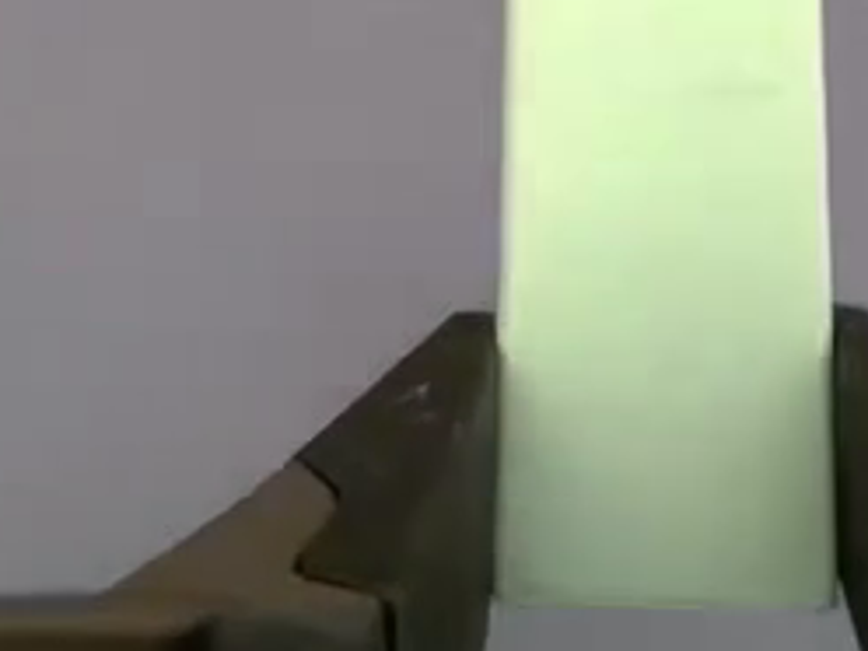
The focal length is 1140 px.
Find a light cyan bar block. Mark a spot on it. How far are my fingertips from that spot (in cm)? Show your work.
Where the fingertips would meet: pixel (650, 384), depth ≈ 11.0 cm
Light cyan bar block: pixel (663, 302), depth ≈ 9.7 cm
Ahead = object depth - fingertip depth = 9.7 - 11.0 = -1.3 cm
Right of the fingertips ≈ 0.0 cm
Down from the fingertips ≈ -0.9 cm
Straight-line distance = sqrt(ahead^2 + right^2 + down^2) = sqrt((-1.3)^2 + 0.0^2 + (-0.9)^2) = 1.6 cm
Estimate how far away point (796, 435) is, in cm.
9.5
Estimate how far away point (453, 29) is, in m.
0.189
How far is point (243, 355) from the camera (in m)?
0.161
